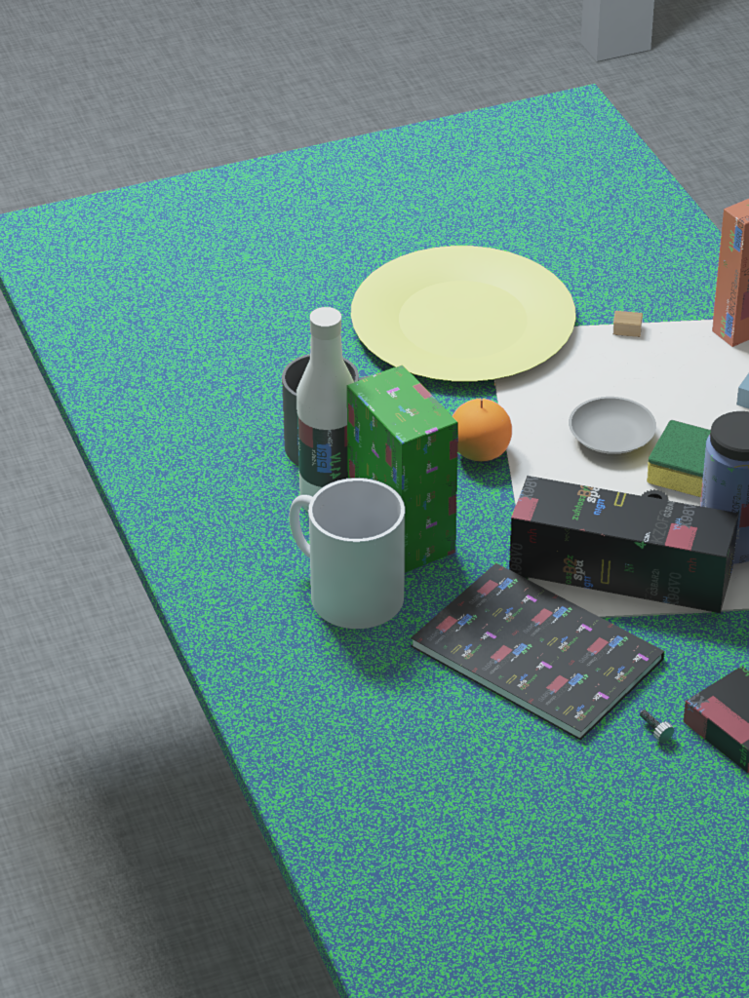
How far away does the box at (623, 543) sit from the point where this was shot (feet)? 8.4 ft
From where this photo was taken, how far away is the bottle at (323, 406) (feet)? 8.5 ft
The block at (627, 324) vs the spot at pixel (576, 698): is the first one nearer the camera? no
